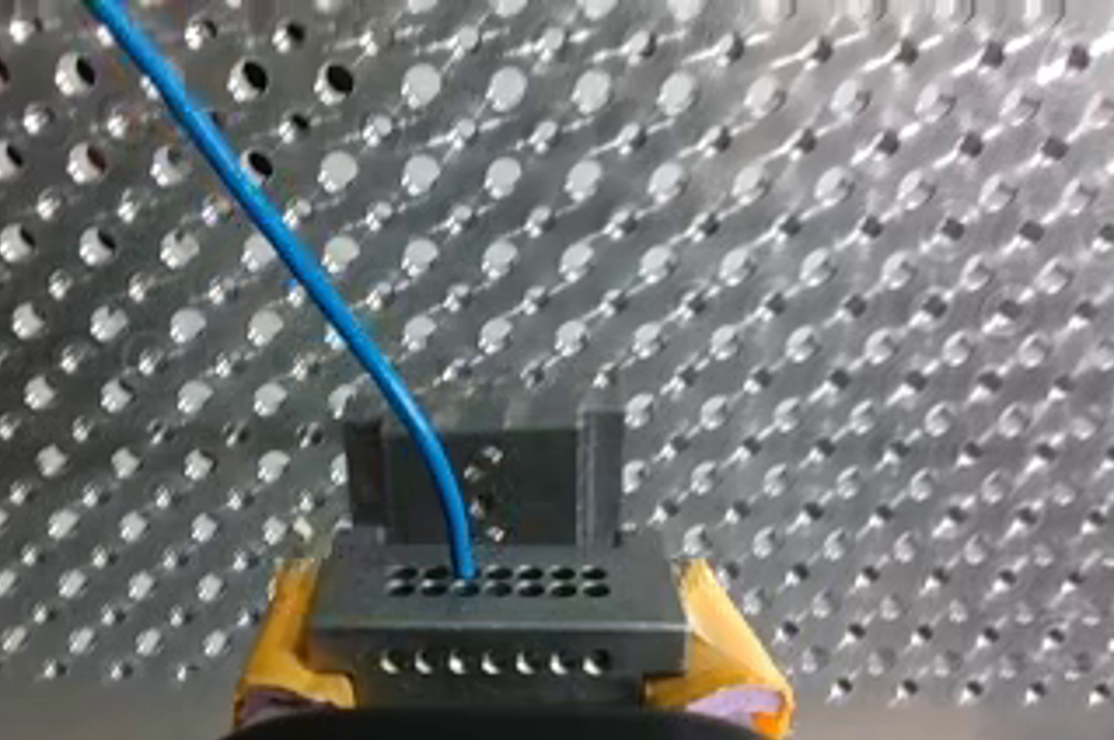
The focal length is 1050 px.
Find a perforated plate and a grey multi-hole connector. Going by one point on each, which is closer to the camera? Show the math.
Perforated plate: pixel (825, 221), depth ≈ 26.0 cm
Grey multi-hole connector: pixel (546, 633), depth ≈ 11.3 cm
Comparison: 11.3 < 26.0
Closer: grey multi-hole connector
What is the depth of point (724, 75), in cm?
24.5
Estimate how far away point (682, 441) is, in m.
0.288
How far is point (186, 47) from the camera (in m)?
0.243
